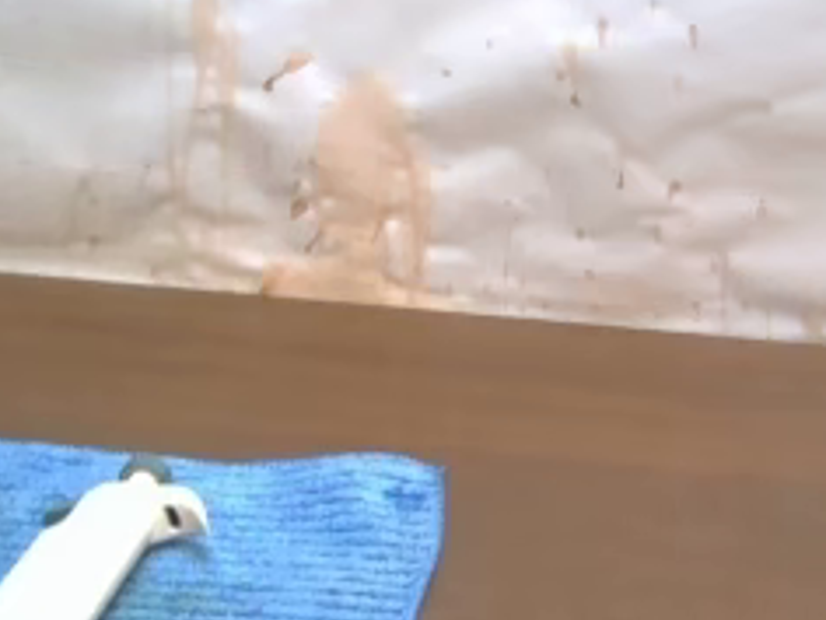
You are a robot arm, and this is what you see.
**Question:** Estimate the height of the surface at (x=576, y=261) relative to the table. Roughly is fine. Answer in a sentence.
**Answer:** Its height is 3 cm.

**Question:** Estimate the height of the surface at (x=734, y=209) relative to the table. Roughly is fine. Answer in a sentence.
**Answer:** It's 7 cm up.

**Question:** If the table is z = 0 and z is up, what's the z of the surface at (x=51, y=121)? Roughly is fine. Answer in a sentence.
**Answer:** It's 8 cm up.

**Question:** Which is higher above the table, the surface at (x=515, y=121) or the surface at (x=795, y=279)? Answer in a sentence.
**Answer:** The surface at (x=515, y=121) is higher.

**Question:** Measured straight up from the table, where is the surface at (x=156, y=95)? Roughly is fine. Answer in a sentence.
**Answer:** It's 10 cm up.

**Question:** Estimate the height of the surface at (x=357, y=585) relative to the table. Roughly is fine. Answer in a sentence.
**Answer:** Its height is 0 cm.

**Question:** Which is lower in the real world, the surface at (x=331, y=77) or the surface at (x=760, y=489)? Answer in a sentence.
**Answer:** The surface at (x=760, y=489) is lower.

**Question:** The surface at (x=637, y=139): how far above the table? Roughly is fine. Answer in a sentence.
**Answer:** It's 10 cm up.

